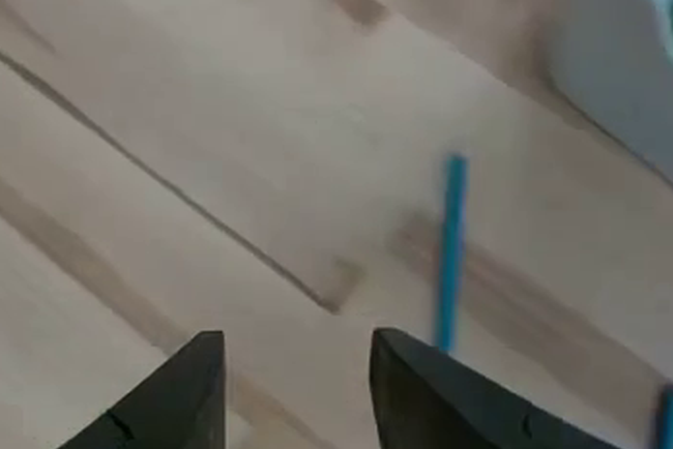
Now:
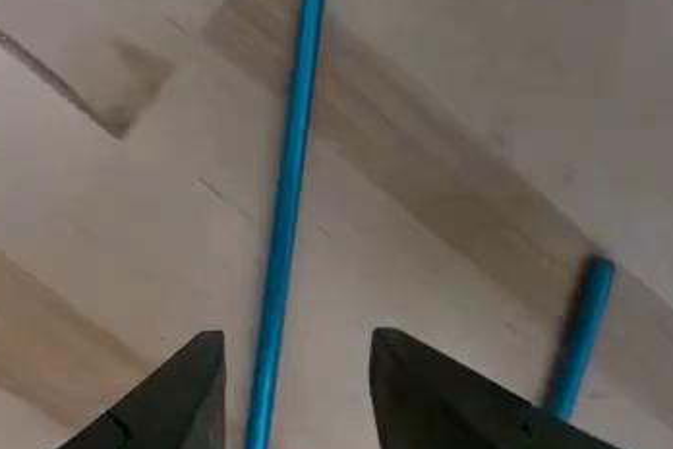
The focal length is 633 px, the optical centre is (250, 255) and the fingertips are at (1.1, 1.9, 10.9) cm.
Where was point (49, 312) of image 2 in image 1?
[290, 429]
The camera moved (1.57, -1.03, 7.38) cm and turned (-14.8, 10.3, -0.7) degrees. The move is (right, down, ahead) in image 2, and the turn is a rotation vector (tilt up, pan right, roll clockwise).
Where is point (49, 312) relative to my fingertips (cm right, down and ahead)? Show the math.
Same point in image 1: (290, 429)
Lens distortion: small
With the camera's turn undone = (290, 429) rotated by (14.8, -10.3, 0.7) degrees = (175, 261)
Shift in x = 175 - 49 = 126 px
Pixels from centre = 175 - 250 = -75 px
Depth = (focal length · move right - pixels from centre · move ahead) / shift = (633 · 1.57 - (-75) · 7.38) / 126 = (993.81 - (-553.5)) / 126 = 1547.31 / 126 = 12.3 cm
Right of the camera = (x - centre x) · depth / focal length = (49 - 250) · 12.3 / 633 = -3.9 cm
Down from the camera = (y - centre y) · depth / focal length = (312 - 255) · 12.3 / 633 = 1.1 cm
Offset = (right, down, depth) - fingertips = (-3.9, 1.1, 12.3) - (1.1, 1.9, 10.9) = (-5.0, -0.8, 1.4) cm
Would the fingertips close on that exact spot? no
